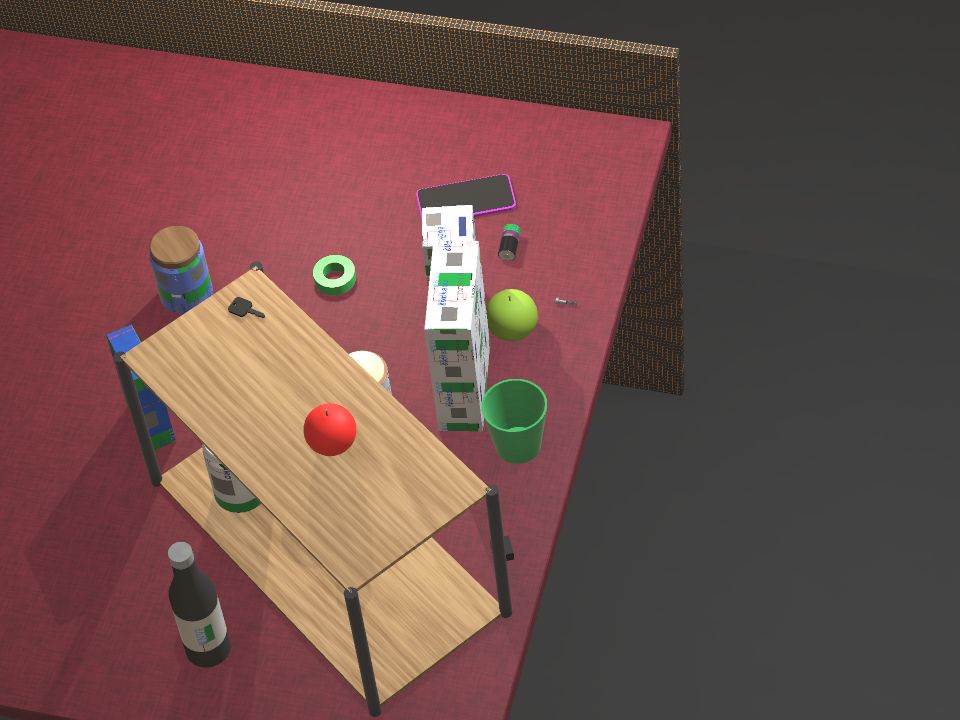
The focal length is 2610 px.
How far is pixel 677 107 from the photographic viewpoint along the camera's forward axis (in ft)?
12.853

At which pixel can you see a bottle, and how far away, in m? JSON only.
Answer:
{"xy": [197, 610], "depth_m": 3.314}

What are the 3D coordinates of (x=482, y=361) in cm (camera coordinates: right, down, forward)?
(0.3, 0.2, 360.5)

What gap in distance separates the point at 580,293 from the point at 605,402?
29.94 inches

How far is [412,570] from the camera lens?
11.429 feet

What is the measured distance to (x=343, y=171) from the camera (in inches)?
154.85

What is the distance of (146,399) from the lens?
139.90 inches

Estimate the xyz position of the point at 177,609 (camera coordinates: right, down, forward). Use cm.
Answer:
(-38.4, 31.7, 331.9)

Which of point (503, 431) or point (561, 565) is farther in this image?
point (561, 565)

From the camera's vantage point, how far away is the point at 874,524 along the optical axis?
4.307m

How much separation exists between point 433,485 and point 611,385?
4.355 feet

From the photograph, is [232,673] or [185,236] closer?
[232,673]

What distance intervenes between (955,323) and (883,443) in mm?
289

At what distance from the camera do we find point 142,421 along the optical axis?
3.488 meters

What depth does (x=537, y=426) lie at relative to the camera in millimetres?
3517

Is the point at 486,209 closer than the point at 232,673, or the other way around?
the point at 232,673

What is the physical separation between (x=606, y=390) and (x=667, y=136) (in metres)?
0.701

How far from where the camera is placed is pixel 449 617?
3435 mm

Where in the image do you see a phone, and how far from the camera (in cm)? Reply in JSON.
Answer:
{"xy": [473, 193], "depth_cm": 387.7}
